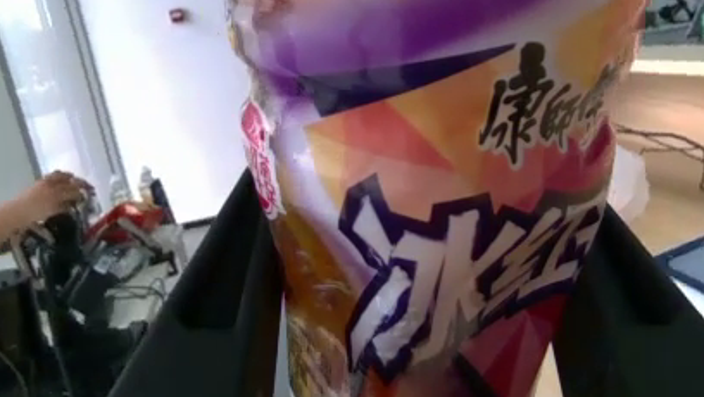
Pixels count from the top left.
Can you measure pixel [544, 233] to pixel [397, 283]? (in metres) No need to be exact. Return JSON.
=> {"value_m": 0.02}
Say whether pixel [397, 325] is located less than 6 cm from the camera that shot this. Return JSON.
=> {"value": false}
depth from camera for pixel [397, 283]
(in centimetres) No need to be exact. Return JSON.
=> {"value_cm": 8}
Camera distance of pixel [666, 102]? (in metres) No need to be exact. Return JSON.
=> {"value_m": 0.94}
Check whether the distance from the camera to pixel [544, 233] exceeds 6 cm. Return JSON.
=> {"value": true}
